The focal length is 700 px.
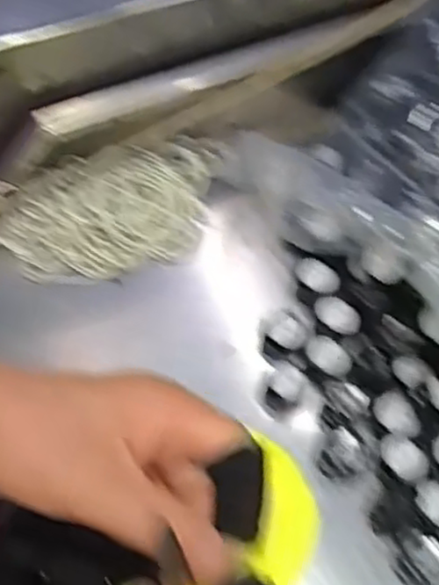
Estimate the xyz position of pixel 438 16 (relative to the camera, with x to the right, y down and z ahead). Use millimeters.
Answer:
(132, -168, 448)

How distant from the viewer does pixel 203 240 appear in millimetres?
470

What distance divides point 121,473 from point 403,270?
9.33 inches

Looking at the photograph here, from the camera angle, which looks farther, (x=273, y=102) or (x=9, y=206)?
(x=273, y=102)

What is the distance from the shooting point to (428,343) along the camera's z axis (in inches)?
16.01

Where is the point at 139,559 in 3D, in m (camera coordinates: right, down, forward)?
(-0.036, 0.119, 0.308)

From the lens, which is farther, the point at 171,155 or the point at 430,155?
the point at 171,155

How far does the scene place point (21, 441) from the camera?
0.813ft

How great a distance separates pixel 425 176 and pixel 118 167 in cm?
19.5

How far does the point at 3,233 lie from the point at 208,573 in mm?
292

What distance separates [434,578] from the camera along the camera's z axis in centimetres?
36.3

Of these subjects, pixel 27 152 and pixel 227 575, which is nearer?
pixel 227 575

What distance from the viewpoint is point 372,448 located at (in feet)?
1.308

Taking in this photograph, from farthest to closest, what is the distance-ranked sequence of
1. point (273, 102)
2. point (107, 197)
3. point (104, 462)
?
1. point (273, 102)
2. point (107, 197)
3. point (104, 462)

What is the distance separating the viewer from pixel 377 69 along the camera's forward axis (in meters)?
0.479

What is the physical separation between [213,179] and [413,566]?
277 millimetres

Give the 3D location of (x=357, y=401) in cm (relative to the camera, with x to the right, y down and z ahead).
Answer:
(7.8, 6.2, 40.6)

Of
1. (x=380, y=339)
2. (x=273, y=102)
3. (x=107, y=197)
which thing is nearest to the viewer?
(x=380, y=339)

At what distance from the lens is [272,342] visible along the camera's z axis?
42.3 cm

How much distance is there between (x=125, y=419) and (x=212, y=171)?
0.917ft

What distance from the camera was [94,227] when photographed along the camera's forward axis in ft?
1.505

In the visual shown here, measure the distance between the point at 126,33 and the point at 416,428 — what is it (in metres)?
0.307

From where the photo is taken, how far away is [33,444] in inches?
9.74
